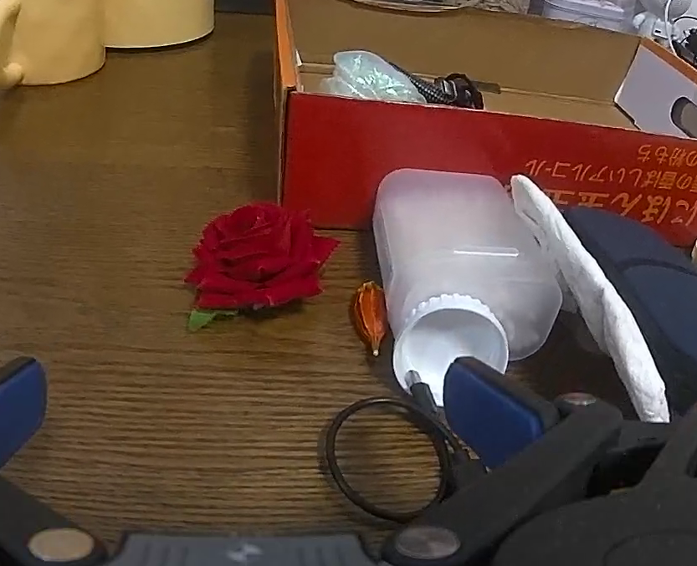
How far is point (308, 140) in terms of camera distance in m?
0.270

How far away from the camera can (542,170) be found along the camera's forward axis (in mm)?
293

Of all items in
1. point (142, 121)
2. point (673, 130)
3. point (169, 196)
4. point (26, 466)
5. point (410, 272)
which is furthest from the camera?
point (673, 130)

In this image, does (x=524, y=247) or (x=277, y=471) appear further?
(x=524, y=247)

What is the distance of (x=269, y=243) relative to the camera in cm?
23.9

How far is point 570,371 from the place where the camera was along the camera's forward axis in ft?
0.816

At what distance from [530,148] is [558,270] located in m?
0.074

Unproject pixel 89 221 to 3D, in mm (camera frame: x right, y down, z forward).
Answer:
(-126, -29, 286)

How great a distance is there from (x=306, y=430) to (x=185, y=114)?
259mm

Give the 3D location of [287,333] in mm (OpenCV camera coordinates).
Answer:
(-24, 20, 247)

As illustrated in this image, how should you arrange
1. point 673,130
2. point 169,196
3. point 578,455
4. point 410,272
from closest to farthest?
1. point 578,455
2. point 410,272
3. point 169,196
4. point 673,130

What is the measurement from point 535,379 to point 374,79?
188 mm

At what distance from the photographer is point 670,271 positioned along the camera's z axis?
0.811 feet

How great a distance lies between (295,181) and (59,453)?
0.525 feet

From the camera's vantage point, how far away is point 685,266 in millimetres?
258

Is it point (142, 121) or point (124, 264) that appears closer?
point (124, 264)

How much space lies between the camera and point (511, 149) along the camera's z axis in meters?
0.282

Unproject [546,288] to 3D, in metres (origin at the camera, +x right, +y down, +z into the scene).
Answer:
(0.076, 0.003, 0.231)

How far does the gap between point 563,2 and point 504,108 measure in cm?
26.2

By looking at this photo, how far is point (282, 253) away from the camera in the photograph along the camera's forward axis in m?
0.240

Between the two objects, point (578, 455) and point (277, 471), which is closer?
point (578, 455)

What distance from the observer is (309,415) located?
0.713ft

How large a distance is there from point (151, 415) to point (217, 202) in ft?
0.461
